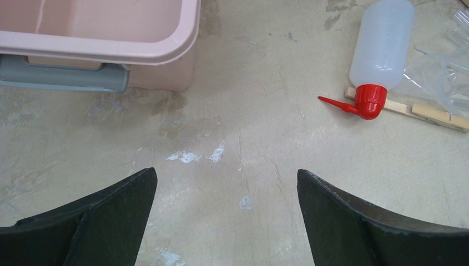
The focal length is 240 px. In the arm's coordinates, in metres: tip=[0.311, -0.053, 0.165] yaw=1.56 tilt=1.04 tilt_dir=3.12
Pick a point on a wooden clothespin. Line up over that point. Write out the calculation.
Wooden clothespin: pixel (417, 111)
Where the gripper would land: (228, 177)
Error right in the image ≈ 0.246 m
Error up in the image ≈ 0.085 m
Image right, in the arm's axes = (cos(yaw), sin(yaw)) = (cos(1.56), sin(1.56)) = (0.011, 1.000)
Image up, in the arm's axes = (-sin(yaw), cos(yaw)) = (-1.000, 0.011)
Move = error right × image right + error up × image up = 0.246 × (0.011, 1.000) + 0.085 × (-1.000, 0.011) = (-0.082, 0.247) m
Target = tip + move = (0.311, -0.053) + (-0.082, 0.247) = (0.229, 0.194) m
Distance to move = √((-0.082)² + 0.247²) = 0.260 m
Lined up to begin with (within 0.02 m)? 0.260 ≥ 0.02, so no
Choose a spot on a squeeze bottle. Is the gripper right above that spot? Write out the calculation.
Squeeze bottle: pixel (380, 55)
Where the gripper would land: (228, 177)
Error right in the image ≈ 0.178 m
Error up in the image ≈ 0.141 m
Image right, in the arm's axes = (cos(yaw), sin(yaw)) = (cos(1.56), sin(1.56)) = (0.011, 1.000)
Image up, in the arm's axes = (-sin(yaw), cos(yaw)) = (-1.000, 0.011)
Move = error right × image right + error up × image up = 0.178 × (0.011, 1.000) + 0.141 × (-1.000, 0.011) = (-0.139, 0.180) m
Target = tip + move = (0.311, -0.053) + (-0.139, 0.180) = (0.172, 0.127) m
Distance to move = √((-0.139)² + 0.180²) = 0.227 m
Lined up (within 0.02 m)? 0.227 ≥ 0.02, so no
